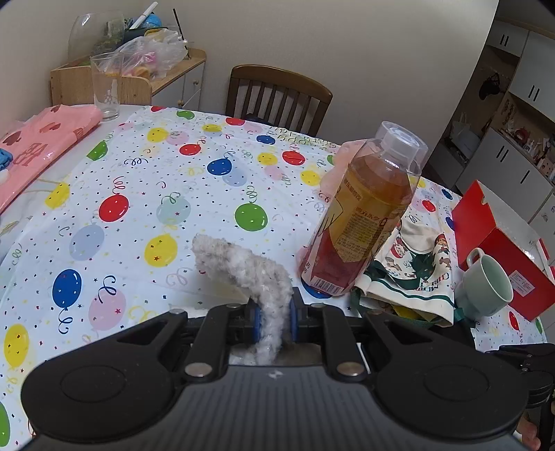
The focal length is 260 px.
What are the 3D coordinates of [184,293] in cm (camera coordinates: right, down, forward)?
(-9.0, 6.2, 24.1)

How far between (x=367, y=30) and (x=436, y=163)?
237.5 cm

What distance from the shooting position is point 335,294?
27.7 centimetres

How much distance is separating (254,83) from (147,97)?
65.2 centimetres

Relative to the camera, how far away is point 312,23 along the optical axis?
2.705 feet

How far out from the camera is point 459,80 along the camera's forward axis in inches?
36.17

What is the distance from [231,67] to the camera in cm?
97.1

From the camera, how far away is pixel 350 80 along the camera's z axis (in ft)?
3.315

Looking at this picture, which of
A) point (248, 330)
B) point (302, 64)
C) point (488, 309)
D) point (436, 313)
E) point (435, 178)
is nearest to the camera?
point (248, 330)

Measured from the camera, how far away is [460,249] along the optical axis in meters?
0.408

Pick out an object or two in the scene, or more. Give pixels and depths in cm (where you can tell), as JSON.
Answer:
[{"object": "fluffy grey-white cloth", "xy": [242, 267], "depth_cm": 12.7}, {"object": "glass", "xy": [106, 87]}]

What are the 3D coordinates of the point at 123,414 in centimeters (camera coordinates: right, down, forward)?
(-3.1, 3.7, 3.6)

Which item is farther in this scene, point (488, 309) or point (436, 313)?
point (488, 309)

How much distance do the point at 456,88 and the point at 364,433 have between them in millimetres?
1524

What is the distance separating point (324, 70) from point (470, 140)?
2.254 meters

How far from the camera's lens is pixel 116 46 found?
52.9 cm

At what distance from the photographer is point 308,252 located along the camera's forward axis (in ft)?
0.882
